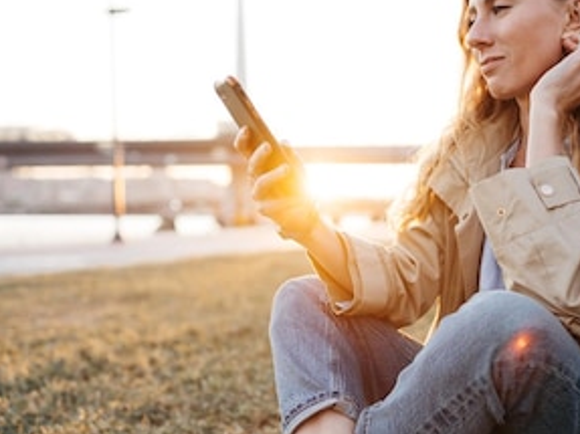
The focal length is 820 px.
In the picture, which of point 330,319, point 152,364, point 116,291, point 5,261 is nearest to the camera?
point 330,319

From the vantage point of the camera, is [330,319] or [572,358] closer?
[572,358]

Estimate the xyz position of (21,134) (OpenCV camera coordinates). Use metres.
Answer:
(-18.25, -5.62, 60.52)

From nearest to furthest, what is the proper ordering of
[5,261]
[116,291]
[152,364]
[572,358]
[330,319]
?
[572,358] → [330,319] → [152,364] → [116,291] → [5,261]

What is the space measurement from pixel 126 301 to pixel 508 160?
613cm

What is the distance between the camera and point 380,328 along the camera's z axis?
79.4 inches

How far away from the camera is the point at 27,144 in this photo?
56404 mm

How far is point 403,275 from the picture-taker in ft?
6.64

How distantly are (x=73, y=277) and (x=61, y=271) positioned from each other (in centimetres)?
124

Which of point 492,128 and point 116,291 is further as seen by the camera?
point 116,291

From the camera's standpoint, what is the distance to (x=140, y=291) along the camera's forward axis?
857cm

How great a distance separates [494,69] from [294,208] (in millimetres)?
611

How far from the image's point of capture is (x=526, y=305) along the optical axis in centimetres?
152

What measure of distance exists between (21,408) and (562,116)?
272cm

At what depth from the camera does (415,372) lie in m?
1.58

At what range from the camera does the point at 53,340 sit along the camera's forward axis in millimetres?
5504

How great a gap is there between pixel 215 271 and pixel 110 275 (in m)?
1.29

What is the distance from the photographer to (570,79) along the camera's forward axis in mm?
1799

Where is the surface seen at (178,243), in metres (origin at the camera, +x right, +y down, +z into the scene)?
(-2.51, 0.63, 19.51)

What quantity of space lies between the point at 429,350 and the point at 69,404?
8.26ft

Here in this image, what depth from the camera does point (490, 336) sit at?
1.49 meters

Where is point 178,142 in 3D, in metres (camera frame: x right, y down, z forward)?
(-6.34, -4.33, 49.86)

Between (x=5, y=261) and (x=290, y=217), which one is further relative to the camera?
(x=5, y=261)
